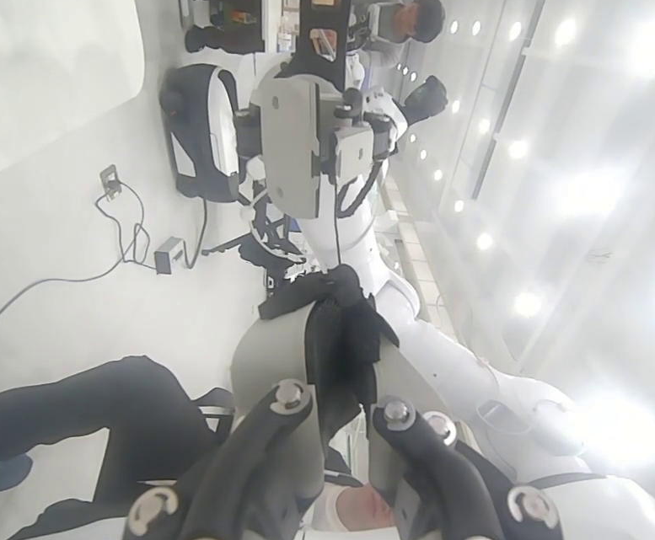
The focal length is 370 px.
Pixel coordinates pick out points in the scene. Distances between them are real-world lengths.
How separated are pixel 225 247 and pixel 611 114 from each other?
15.079 ft

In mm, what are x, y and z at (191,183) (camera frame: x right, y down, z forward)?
(-744, -455, 2239)

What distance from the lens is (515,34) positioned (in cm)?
567.7

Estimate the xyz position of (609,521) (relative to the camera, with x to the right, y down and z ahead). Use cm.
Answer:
(25.6, 22.9, 29.7)

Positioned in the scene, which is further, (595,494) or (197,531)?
(595,494)

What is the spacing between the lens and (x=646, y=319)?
386.3 cm

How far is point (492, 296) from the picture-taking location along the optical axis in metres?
5.841

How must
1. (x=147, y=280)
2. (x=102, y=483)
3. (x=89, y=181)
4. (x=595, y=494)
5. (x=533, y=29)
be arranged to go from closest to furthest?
(x=595, y=494), (x=102, y=483), (x=89, y=181), (x=147, y=280), (x=533, y=29)

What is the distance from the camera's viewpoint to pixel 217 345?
3237 mm

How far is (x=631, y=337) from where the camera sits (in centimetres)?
398.7

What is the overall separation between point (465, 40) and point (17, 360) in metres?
7.304

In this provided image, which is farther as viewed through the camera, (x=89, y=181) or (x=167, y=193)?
(x=167, y=193)

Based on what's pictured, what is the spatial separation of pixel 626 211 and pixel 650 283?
86.6 centimetres

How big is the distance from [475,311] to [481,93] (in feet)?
11.317

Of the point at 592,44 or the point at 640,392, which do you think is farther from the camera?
the point at 592,44

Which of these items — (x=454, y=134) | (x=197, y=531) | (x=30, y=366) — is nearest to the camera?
(x=197, y=531)

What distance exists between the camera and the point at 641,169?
4.071 metres

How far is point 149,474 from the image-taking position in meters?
0.816

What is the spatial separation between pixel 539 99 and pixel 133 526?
644.8 centimetres

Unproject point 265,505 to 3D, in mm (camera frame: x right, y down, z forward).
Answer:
(-13, 52, 77)

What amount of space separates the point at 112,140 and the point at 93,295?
2.063ft

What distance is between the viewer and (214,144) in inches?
81.09

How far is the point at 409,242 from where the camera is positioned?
6950 mm
